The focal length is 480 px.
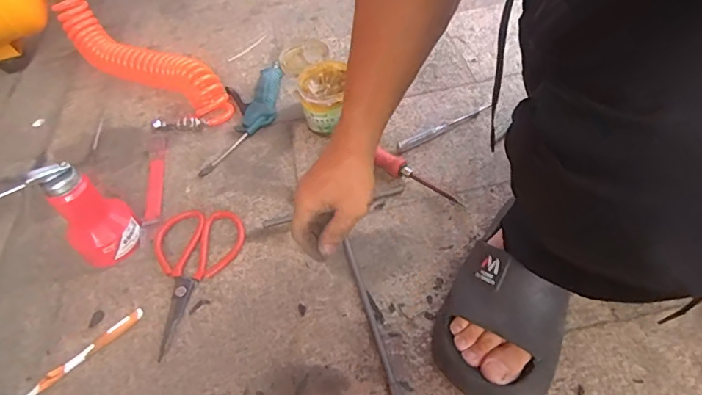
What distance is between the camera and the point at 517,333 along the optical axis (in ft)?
1.450

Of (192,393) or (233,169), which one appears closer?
(192,393)

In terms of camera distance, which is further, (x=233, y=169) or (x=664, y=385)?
(x=233, y=169)

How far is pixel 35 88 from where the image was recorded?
82.9cm

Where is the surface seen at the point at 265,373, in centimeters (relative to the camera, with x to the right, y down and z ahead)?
(-8.7, 18.0, 48.9)

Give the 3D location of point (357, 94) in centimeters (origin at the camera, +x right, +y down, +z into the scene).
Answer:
(0.6, -9.0, 41.6)

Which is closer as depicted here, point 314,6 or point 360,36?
point 360,36

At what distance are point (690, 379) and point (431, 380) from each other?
236 millimetres

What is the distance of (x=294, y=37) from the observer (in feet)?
2.800

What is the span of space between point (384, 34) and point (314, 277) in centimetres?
28.8

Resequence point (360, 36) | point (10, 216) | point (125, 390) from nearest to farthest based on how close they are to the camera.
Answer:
point (360, 36) < point (125, 390) < point (10, 216)

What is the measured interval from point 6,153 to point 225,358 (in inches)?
20.00

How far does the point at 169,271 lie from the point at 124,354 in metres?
0.099

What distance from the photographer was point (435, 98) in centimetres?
72.4

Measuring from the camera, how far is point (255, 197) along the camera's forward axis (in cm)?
63.7

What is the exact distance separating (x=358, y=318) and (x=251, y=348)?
0.118 metres

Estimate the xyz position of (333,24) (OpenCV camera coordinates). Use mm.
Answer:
(-33, -317, 877)

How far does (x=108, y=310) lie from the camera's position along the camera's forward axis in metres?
0.551

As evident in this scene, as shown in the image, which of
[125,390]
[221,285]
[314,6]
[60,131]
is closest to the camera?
[125,390]

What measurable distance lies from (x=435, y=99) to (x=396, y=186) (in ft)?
0.589

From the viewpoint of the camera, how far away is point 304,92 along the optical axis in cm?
66.9

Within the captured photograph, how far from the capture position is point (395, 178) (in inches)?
24.72

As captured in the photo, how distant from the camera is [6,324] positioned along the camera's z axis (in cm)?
54.6
